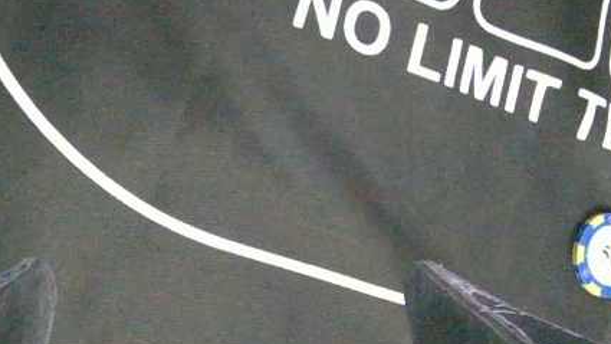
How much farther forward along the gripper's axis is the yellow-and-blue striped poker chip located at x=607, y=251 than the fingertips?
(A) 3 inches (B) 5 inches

A

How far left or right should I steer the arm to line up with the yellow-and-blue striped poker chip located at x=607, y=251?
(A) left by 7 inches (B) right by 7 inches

B

